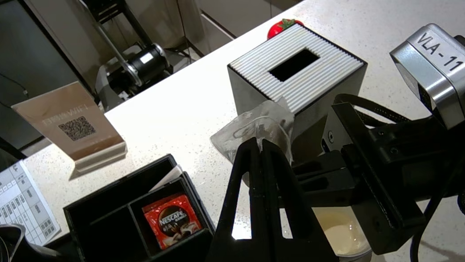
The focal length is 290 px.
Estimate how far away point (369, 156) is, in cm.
19.0
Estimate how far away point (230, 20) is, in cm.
116.8
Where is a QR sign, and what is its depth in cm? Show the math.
Pixel: (76, 128)
Edge pixels: (65, 133), (90, 124)
Apparent size = √((90 - 65)² + (133 - 124)²) = 27 px
Actual size ≈ 4.4 cm
Depth = focal length × actual size / apparent size = 290 × 4.4 / 27 = 47.3 cm
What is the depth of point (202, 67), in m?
0.622
